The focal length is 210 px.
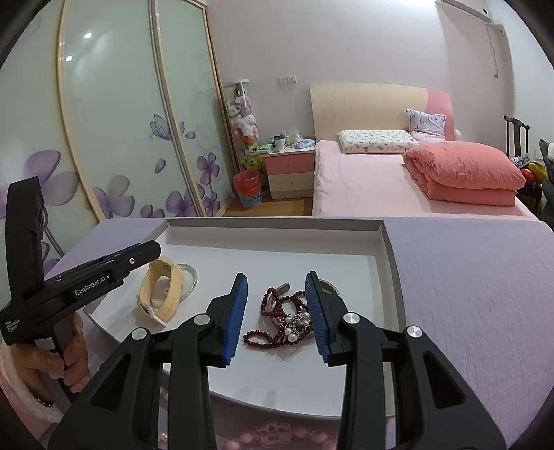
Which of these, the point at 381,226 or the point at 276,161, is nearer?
the point at 381,226

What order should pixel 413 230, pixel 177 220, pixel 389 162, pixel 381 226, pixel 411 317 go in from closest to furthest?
pixel 411 317
pixel 381 226
pixel 413 230
pixel 177 220
pixel 389 162

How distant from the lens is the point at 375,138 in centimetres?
149.0

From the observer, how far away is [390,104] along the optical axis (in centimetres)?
155.7

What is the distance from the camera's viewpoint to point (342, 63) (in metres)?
1.496

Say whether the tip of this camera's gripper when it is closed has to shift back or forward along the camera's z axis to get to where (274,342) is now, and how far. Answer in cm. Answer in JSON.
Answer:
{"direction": "forward", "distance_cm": 3.2}

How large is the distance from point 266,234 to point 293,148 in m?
1.724

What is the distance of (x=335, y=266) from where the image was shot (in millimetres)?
230

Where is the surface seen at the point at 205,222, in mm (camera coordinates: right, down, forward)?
(-106, -3, 308)

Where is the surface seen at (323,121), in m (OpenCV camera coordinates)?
(0.442, -0.966, 1.807)

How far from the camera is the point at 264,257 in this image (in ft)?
0.867

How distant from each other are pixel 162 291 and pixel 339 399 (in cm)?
22.7

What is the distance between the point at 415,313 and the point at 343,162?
136.5 cm

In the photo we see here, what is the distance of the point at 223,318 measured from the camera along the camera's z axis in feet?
0.258

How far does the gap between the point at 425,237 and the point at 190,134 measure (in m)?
1.679

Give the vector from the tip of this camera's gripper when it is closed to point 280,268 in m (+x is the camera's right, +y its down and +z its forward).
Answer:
(0.003, 0.014, 0.114)

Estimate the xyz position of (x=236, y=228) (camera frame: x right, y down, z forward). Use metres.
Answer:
(-0.056, 0.005, 0.295)

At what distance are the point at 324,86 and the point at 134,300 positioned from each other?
2066 mm

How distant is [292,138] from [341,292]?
1906 mm

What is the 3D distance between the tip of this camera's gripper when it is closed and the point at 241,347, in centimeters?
8.5

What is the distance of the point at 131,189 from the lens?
990 mm

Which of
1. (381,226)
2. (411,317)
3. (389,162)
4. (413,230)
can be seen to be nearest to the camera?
(411,317)

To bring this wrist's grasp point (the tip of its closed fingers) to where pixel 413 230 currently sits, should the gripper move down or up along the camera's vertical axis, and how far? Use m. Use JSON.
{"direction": "up", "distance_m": 0.029}

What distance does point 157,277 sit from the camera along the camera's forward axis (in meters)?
0.235

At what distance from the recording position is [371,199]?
0.942 meters

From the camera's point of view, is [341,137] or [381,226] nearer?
[381,226]
